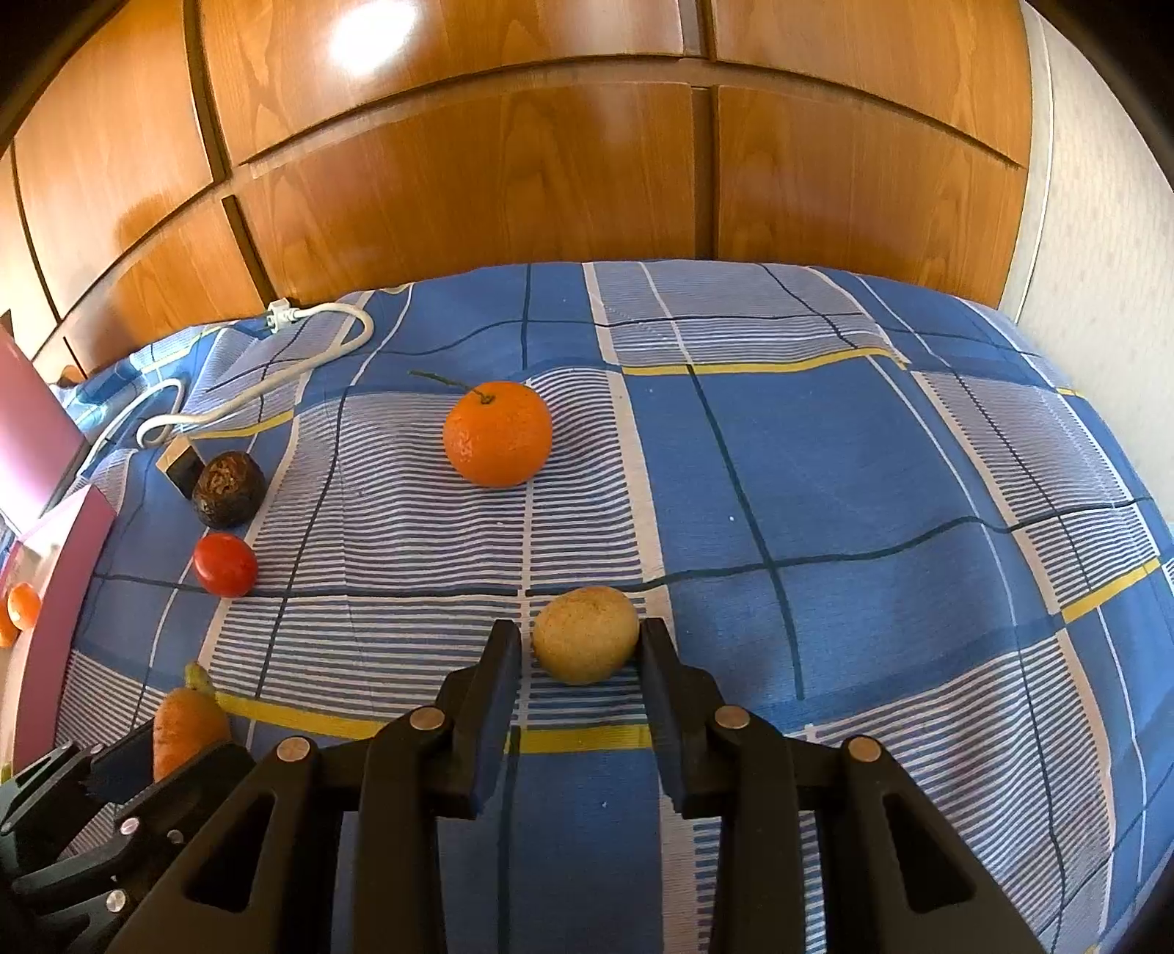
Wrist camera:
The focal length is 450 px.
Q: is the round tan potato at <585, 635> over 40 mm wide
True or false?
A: false
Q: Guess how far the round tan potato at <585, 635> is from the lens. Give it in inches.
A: 4.3 in
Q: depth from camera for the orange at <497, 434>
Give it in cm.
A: 14.9 cm
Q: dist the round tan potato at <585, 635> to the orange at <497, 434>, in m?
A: 0.075 m
